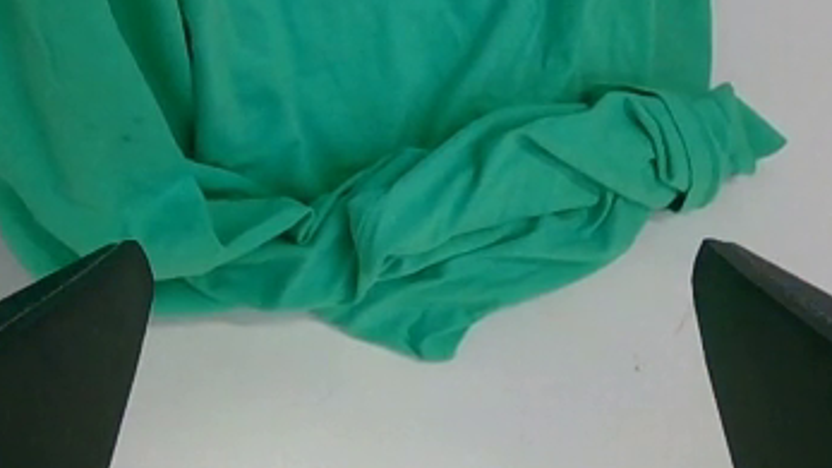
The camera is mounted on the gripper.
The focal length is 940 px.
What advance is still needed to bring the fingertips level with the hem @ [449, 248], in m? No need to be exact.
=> Roughly 0.15 m.
